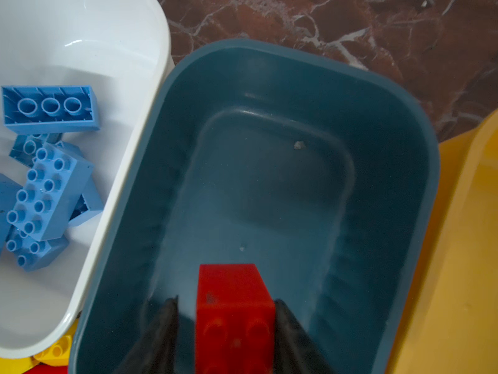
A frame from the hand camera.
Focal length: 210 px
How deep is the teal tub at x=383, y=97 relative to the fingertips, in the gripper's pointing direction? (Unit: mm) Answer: About 68 millimetres.
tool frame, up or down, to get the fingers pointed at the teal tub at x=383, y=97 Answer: It's up.
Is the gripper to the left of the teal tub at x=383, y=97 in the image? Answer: Yes.
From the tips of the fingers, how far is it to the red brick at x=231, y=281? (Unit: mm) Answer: Looks like 12 millimetres.
